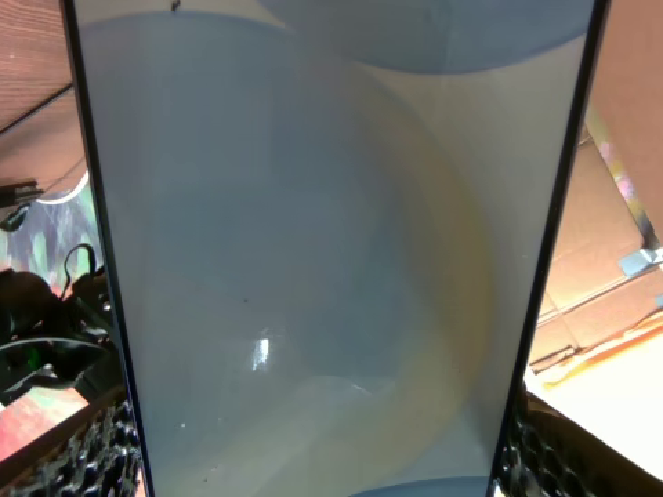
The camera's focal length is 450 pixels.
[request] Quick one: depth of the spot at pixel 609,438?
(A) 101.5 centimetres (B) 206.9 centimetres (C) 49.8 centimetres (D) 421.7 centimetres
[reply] (A) 101.5 centimetres
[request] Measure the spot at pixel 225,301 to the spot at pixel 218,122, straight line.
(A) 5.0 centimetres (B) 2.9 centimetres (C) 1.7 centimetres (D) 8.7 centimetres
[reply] (B) 2.9 centimetres
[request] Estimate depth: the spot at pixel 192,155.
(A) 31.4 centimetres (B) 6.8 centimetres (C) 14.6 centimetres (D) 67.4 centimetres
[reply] (B) 6.8 centimetres
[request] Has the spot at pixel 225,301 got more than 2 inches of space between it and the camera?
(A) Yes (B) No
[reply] (A) Yes
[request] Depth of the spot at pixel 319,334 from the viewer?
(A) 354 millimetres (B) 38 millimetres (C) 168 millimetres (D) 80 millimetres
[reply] (D) 80 millimetres
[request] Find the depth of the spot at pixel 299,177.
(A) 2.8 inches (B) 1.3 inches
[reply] (A) 2.8 inches
